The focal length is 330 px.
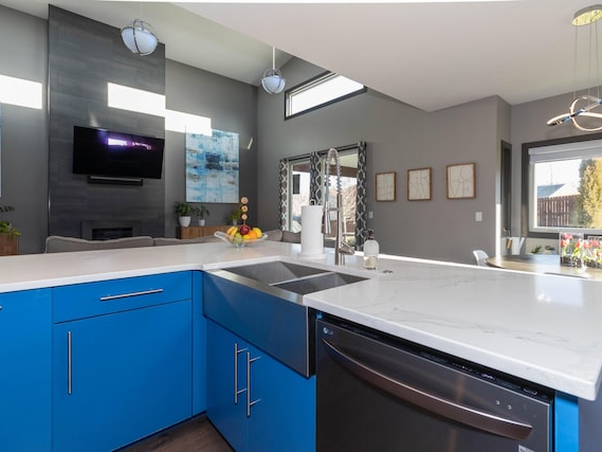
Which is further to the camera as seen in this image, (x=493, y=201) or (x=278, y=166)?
(x=278, y=166)

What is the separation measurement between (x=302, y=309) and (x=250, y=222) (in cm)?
663

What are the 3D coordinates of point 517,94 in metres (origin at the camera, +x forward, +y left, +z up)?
(4.01, -2.67, 1.61)

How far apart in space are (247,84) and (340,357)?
747 centimetres

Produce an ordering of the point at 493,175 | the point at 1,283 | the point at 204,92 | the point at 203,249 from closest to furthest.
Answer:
the point at 1,283 → the point at 203,249 → the point at 493,175 → the point at 204,92

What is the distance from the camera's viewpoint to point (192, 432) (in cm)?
170

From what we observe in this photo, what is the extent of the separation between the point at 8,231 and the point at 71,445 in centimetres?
436

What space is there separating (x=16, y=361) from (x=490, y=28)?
347 cm

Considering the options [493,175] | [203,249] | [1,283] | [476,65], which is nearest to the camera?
[1,283]

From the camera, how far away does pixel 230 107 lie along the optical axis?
23.2 feet

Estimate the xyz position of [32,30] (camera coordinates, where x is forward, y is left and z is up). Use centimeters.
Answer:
(498, 396, 289)

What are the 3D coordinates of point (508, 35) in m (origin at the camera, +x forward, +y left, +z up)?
(2.63, -1.68, 1.54)

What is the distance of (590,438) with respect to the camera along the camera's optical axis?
2.00 ft

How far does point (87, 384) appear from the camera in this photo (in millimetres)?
1369

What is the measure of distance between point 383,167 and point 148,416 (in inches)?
178

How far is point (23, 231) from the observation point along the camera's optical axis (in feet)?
16.1

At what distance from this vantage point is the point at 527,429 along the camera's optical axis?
56cm

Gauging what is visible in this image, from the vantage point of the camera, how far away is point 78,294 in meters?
1.33

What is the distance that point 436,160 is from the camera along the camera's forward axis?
179 inches

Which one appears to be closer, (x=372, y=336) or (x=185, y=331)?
(x=372, y=336)

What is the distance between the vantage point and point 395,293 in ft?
3.40

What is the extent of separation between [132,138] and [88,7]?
1.87 metres

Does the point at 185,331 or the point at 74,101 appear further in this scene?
the point at 74,101
